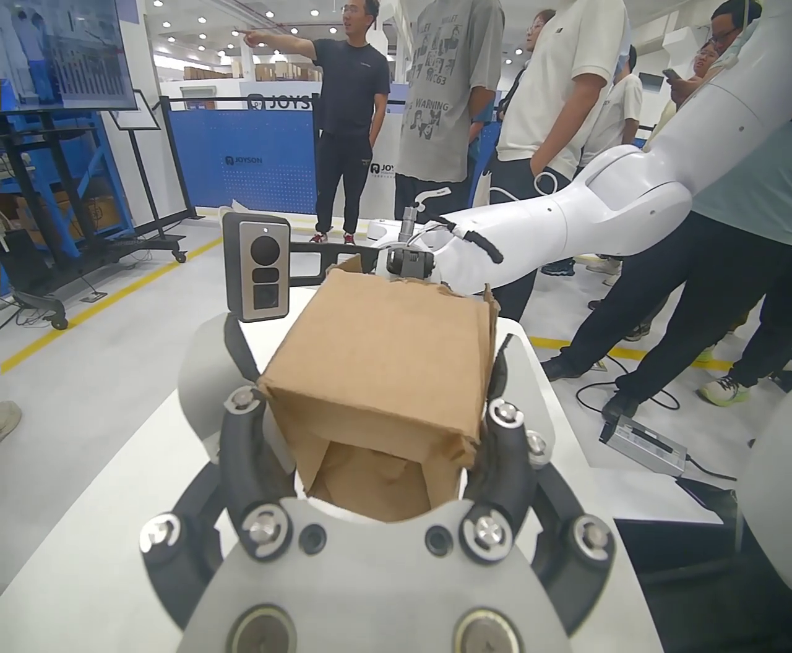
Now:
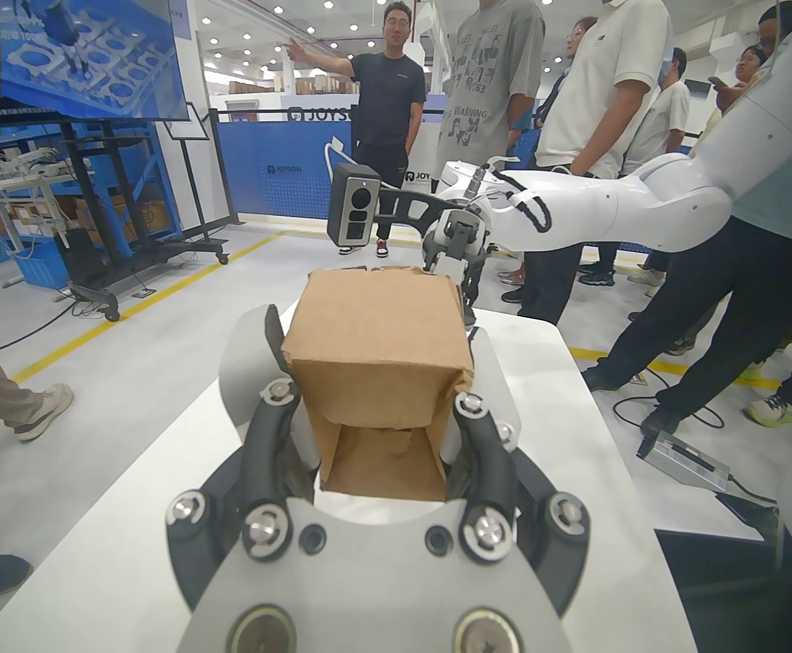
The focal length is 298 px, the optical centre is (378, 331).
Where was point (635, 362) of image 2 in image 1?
[595, 350]
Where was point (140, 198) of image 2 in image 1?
[86, 193]
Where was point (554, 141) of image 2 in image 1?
[515, 135]
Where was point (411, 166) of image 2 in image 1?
[376, 157]
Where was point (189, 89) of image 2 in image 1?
[136, 76]
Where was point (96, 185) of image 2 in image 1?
[36, 181]
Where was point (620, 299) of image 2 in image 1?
[580, 289]
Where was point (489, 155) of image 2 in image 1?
[451, 148]
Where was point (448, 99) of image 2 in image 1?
[409, 91]
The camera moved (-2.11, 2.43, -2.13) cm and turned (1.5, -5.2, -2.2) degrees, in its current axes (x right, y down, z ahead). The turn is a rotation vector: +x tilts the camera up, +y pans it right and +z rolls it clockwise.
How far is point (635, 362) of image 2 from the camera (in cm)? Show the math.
Match in image 1: (595, 350)
Lens distortion: too large to triangulate
Estimated depth ≈ 118.8 cm
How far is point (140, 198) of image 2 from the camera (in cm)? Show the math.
Match in image 1: (86, 193)
Lens distortion: too large to triangulate
Estimated depth ≈ 235.9 cm
